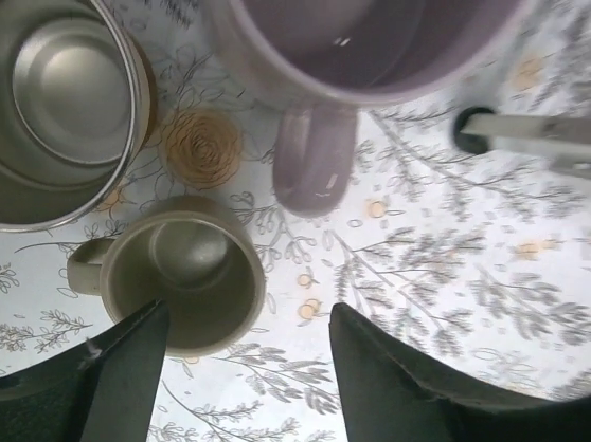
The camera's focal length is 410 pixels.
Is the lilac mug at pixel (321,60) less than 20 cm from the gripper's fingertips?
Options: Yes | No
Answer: Yes
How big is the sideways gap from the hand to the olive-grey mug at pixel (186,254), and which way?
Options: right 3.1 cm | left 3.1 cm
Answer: left 3.1 cm
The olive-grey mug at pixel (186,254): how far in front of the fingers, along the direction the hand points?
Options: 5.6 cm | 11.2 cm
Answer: 5.6 cm
